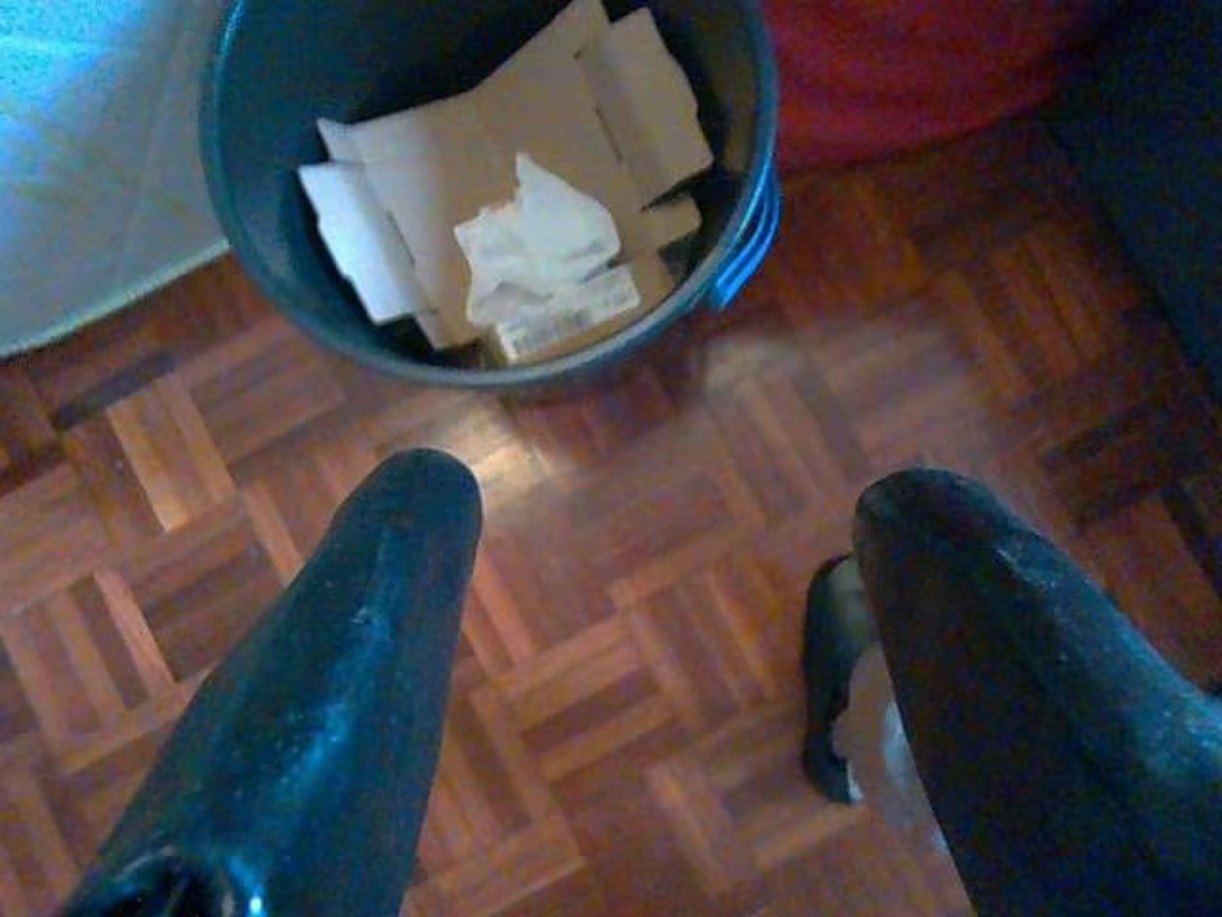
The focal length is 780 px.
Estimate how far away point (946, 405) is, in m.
0.631
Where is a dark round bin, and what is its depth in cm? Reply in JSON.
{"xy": [340, 81], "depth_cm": 45.0}
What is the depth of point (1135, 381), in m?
0.619
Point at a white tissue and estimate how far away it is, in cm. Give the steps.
Pixel: (531, 247)
Endpoints: (470, 320), (578, 191)
Span in pixels = sqrt((578 - 470)^2 + (320 - 191)^2) = 168 px
Real span ≈ 10.7 cm
Depth = focal length * real span / span in pixels = 780 * 10.7 / 168 = 49.7 cm
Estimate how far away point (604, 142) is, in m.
0.480
